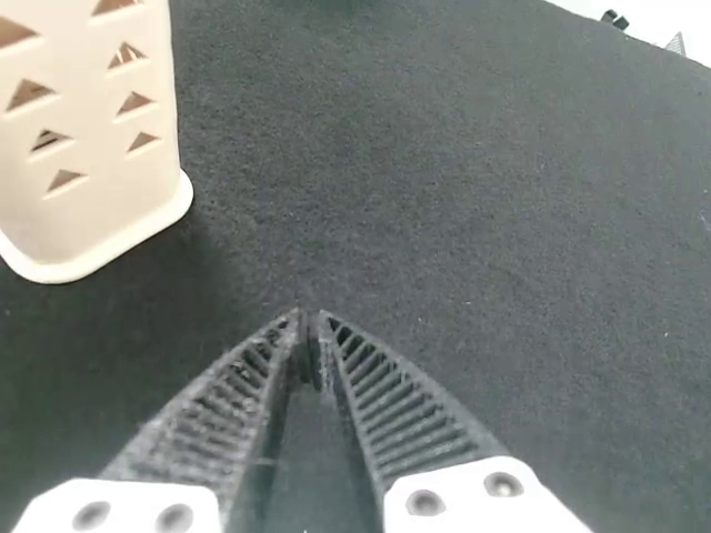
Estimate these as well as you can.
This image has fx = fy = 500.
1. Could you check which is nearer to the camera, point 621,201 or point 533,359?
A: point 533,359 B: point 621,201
A
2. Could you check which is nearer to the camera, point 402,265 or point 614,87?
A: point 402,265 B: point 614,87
A
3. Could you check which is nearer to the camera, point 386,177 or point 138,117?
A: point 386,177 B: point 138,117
B
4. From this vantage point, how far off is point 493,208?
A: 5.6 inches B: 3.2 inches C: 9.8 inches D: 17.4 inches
C
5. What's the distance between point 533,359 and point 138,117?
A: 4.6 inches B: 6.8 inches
B
